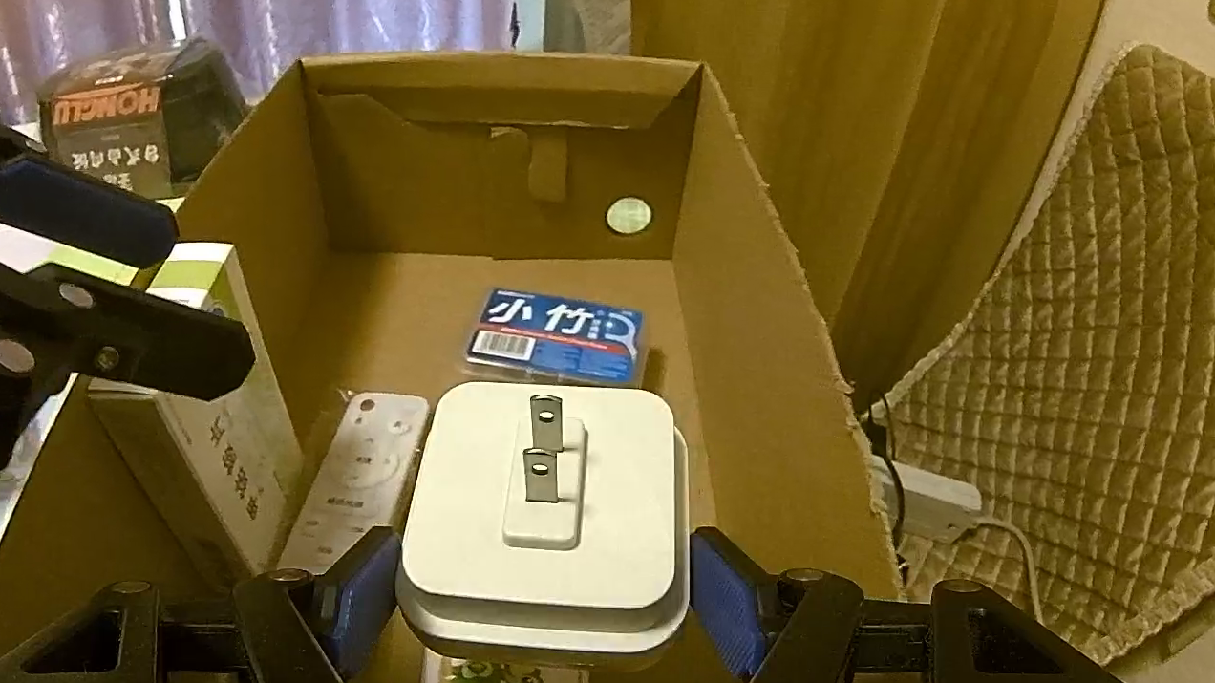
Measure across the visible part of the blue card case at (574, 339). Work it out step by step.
Physical size ≈ 7.5 cm
Opposite edges: (478, 325), (640, 350)
Size in pixels = sqrt((640 - 478)^2 + (350 - 325)^2) = 164 px
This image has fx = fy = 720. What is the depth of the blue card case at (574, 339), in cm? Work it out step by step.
Distance = focal length * physical size / size in pixels = 720 * 7.5 / 164 = 32.9 cm
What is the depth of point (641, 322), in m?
0.33
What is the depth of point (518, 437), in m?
0.14
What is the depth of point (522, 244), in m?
0.41
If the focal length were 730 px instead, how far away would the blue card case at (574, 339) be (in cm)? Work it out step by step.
Distance = focal length * physical size / size in pixels = 730 * 7.5 / 164 = 33.4 cm
